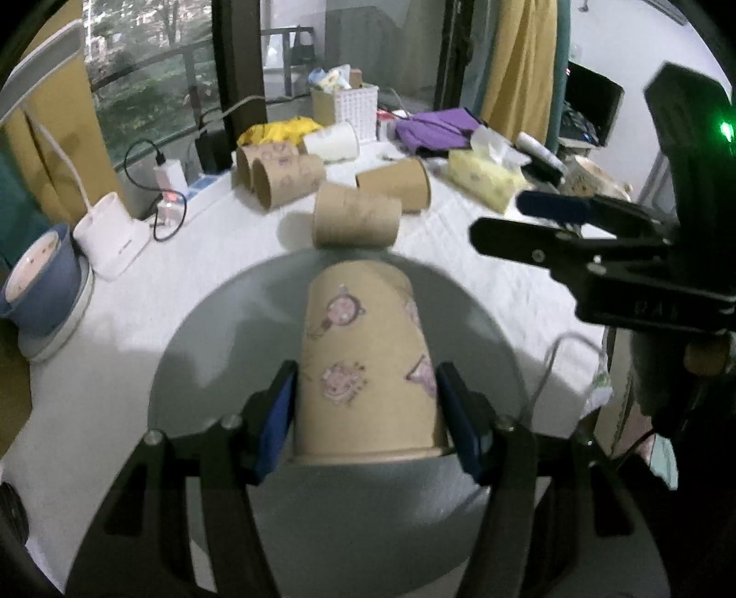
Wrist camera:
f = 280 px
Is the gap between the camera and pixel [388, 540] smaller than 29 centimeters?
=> Yep.
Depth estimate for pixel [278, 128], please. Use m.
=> The camera is 0.385 meters from pixel [278, 128].
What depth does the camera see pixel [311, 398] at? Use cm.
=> 9.0 centimeters.
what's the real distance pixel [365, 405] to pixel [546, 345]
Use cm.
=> My estimate is 22.9 centimeters.
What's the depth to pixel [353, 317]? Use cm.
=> Somewhere near 10.5 centimeters.
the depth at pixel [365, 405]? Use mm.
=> I'd say 82 millimeters.
